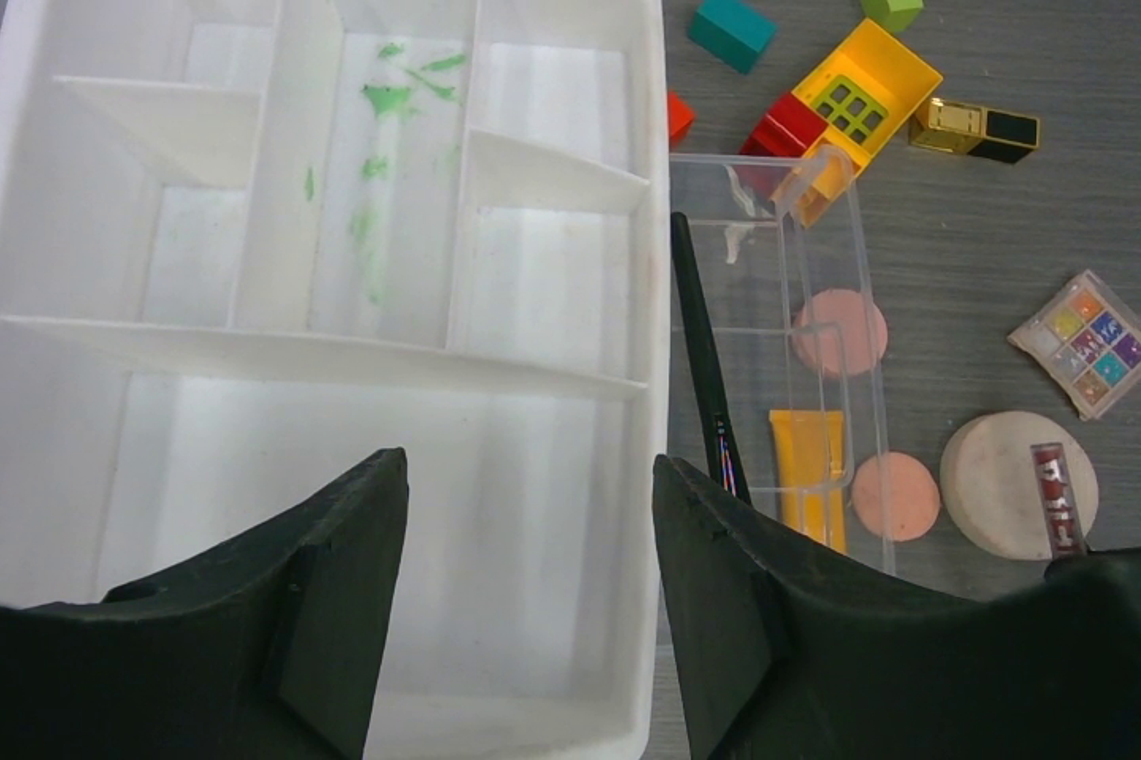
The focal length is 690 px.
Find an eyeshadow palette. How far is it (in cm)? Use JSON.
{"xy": [1086, 339], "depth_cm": 43.3}
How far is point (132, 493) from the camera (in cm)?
19.9
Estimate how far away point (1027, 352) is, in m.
0.433
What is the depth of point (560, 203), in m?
0.216
